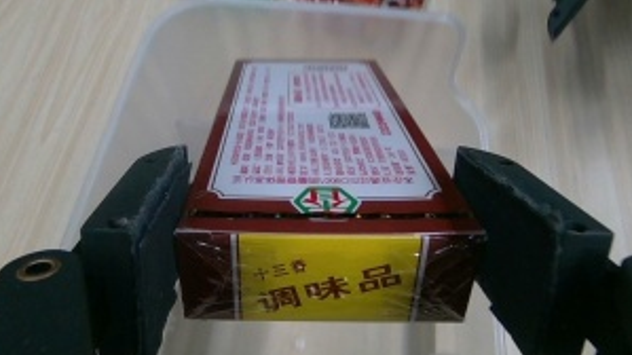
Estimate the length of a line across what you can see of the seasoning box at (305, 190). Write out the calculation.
Physical size ≈ 5.3 cm
Endpoints: (191, 190), (455, 190)
Size in pixels = 455 − 191 = 264 px
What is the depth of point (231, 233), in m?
0.080
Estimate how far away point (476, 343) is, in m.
0.208
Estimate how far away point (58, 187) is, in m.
0.252
